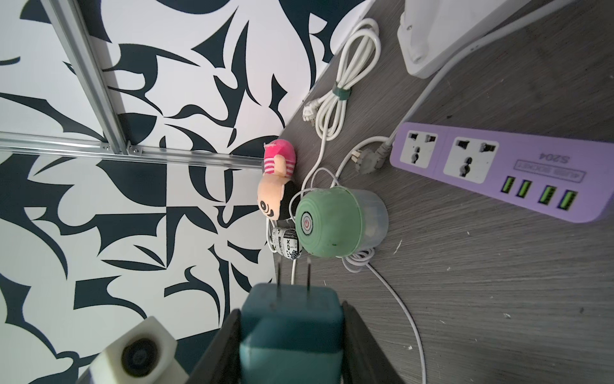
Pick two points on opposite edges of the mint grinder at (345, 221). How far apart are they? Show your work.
Real size ≈ 12.8 cm
Opposite edges: (295, 221), (388, 221)
Apparent size = 388 − 295 = 93 px
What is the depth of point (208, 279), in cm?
61.7
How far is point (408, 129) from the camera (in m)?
0.247
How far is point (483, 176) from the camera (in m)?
0.185
